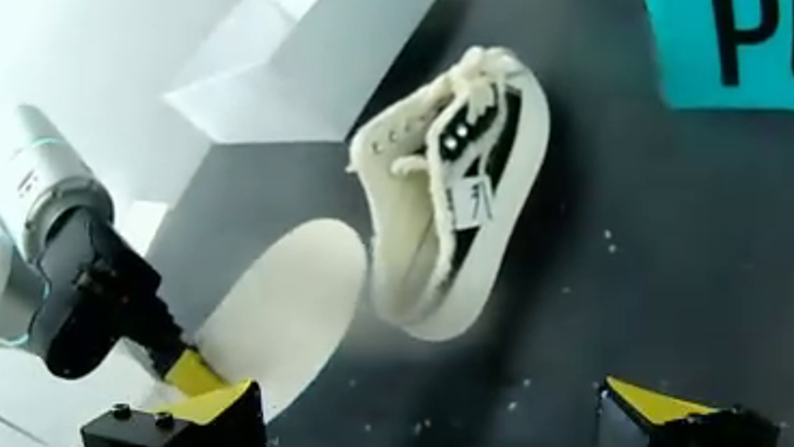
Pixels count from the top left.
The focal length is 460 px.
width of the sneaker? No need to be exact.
About 14 centimeters.
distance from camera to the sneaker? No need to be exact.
About 29 centimeters.
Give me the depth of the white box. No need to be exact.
About 46 centimeters.
